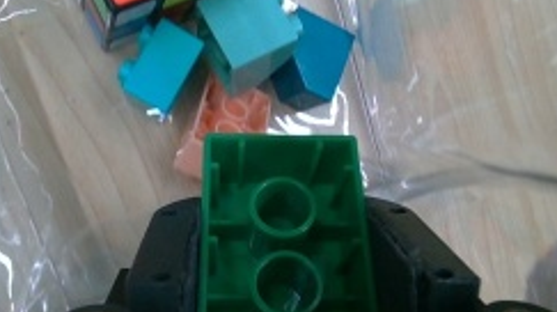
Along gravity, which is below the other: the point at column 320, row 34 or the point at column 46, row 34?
The point at column 46, row 34.

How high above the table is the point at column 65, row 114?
About 0.000 meters.

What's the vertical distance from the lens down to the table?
About 0.226 meters.

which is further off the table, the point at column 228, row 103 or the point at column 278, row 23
The point at column 278, row 23.

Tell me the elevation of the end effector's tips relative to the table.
About 0.122 meters.

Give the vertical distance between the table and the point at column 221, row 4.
About 0.039 meters.

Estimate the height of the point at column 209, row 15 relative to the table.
About 0.039 meters.

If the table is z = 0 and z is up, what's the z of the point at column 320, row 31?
About 0.032 meters.

